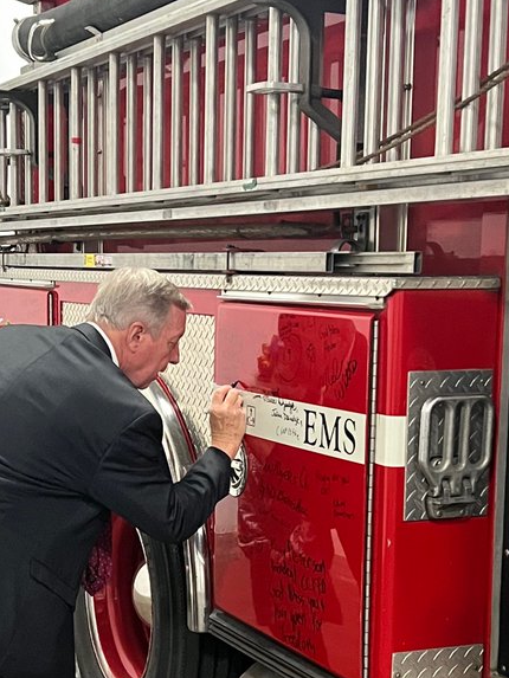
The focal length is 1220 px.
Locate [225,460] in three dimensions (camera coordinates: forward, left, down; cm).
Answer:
(285, 7, 28)

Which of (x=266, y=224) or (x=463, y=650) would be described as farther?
(x=266, y=224)

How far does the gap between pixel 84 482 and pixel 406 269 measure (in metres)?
0.85

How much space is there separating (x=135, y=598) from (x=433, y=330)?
162 centimetres

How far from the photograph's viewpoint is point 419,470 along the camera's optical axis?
2434 millimetres

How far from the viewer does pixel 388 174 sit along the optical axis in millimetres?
2409

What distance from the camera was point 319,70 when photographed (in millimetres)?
2824

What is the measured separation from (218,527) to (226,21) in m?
1.27

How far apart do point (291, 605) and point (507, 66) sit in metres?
1.27

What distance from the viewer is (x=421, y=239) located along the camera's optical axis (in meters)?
2.73

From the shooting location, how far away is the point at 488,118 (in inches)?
94.8

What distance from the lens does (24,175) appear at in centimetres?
453

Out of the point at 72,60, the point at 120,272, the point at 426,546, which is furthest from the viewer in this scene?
the point at 72,60

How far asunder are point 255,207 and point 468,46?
0.78 meters

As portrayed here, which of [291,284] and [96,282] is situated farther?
[96,282]

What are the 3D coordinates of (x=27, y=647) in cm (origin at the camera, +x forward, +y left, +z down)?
(269, 51, 69)

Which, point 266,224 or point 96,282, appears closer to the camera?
point 266,224

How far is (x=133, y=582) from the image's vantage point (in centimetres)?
388

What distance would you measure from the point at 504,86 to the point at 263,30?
0.99m

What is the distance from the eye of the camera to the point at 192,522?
9.02ft

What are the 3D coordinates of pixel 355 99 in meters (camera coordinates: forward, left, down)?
(2.57, -0.21, -0.49)

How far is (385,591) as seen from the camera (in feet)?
8.03

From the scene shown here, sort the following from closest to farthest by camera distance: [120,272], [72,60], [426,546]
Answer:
[426,546]
[120,272]
[72,60]
